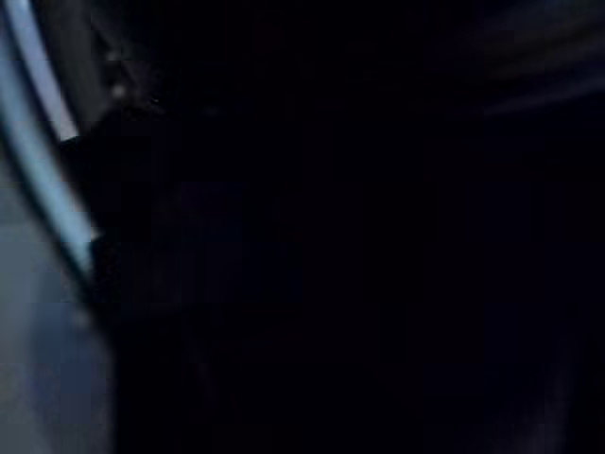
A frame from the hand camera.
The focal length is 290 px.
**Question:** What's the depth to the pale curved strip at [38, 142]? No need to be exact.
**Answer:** It's 6 centimetres away.

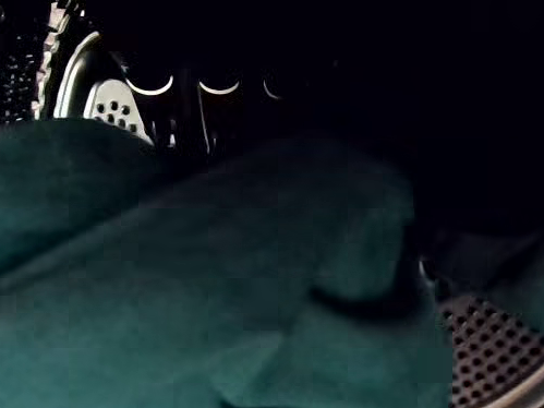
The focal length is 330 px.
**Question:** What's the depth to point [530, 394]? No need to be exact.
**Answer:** It's 31 centimetres away.

